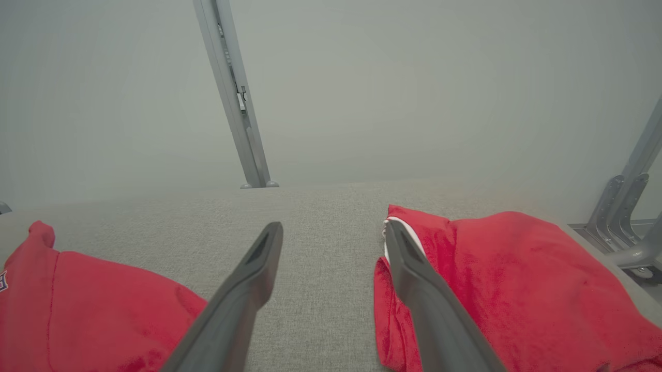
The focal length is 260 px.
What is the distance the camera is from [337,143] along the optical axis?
26.65 inches

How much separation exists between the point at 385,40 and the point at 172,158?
637 mm

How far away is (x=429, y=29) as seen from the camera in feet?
1.72

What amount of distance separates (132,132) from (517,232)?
87.8 cm

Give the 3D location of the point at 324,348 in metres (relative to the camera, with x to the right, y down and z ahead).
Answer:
(-0.005, 0.107, 0.191)

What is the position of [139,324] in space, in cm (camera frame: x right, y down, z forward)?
(-11.3, 7.0, 14.7)

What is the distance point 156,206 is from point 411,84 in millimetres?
576

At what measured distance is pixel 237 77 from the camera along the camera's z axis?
61.1 cm

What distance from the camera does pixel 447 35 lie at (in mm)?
527

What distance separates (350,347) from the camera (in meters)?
0.19

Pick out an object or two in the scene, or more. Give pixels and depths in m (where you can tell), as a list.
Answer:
- garment [77,305]
- folded cloth [516,289]: 0.178 m

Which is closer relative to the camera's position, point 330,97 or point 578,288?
point 578,288

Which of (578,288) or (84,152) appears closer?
(578,288)

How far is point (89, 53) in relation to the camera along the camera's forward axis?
1.921 ft

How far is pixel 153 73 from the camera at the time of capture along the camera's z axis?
605mm

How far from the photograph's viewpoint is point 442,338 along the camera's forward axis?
0.06m

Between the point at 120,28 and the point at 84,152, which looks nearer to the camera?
the point at 120,28

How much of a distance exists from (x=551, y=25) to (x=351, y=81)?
0.42m
